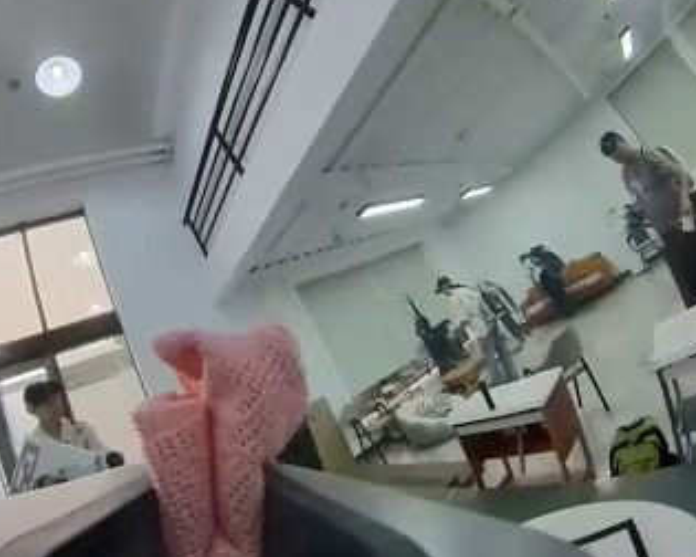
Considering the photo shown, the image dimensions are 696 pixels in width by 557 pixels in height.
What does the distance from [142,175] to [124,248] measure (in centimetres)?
132.2

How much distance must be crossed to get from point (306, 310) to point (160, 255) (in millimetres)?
2231

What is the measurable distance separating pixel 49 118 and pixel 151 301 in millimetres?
2884

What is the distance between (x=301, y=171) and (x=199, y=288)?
2.390m

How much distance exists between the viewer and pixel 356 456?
4.224 meters

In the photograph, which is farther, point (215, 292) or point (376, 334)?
point (376, 334)

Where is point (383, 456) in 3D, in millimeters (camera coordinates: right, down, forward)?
(546, 2152, 4015)

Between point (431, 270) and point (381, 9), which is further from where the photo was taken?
point (431, 270)

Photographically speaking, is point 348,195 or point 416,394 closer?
point 348,195

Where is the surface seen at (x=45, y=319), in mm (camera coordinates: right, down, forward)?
(-3482, 471, 2805)

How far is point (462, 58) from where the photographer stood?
9.037ft

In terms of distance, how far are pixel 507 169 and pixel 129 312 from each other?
699.7 centimetres

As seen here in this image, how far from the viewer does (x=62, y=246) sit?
10.681 feet

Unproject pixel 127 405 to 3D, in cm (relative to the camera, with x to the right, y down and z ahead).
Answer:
(-242.0, 149.7, 306.4)

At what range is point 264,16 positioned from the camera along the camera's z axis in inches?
90.54

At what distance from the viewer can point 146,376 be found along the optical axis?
3188mm

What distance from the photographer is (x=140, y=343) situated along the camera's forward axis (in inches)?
129.52

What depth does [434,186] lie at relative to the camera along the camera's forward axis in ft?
17.701

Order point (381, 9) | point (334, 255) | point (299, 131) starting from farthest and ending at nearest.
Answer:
1. point (334, 255)
2. point (299, 131)
3. point (381, 9)

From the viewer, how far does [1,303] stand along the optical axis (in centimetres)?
249.2

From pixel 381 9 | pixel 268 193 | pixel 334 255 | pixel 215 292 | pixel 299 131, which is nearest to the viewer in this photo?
pixel 381 9

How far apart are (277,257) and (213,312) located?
1190 millimetres

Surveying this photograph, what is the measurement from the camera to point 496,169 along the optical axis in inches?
247.81
